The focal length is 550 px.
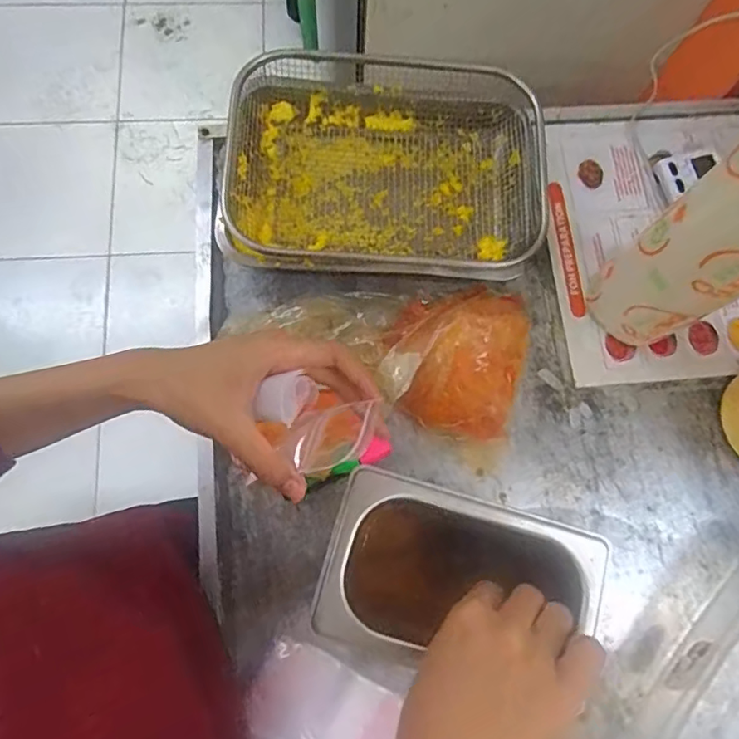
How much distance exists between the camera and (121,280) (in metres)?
1.428

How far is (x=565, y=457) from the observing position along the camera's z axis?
0.512 metres

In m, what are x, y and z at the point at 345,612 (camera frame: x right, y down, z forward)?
(-0.015, 0.152, 0.345)

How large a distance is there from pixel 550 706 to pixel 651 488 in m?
0.310

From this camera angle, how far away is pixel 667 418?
52.6 centimetres

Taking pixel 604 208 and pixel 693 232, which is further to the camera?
pixel 604 208

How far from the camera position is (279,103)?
544mm

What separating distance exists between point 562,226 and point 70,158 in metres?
1.413

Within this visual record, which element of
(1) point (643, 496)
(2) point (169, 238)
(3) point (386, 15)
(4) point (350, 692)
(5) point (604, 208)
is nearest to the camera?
(4) point (350, 692)

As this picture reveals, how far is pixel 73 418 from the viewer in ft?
1.057

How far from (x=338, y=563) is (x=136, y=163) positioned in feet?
4.712

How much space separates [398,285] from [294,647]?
0.345 m

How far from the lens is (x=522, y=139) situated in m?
0.545

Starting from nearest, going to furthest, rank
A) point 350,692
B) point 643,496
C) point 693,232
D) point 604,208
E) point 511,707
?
1. point 511,707
2. point 693,232
3. point 350,692
4. point 643,496
5. point 604,208

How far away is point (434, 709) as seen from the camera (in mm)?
264

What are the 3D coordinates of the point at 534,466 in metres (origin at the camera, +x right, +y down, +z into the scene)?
(0.153, 0.090, 0.509)

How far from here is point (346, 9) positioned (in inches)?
31.33

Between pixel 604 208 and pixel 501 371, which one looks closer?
pixel 501 371

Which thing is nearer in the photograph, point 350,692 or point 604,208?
point 350,692

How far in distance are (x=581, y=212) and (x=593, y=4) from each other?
337mm

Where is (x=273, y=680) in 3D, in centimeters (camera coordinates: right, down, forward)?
(-7.8, 25.2, 44.5)

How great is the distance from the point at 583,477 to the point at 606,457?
3.1 centimetres

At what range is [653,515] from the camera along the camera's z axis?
503 mm
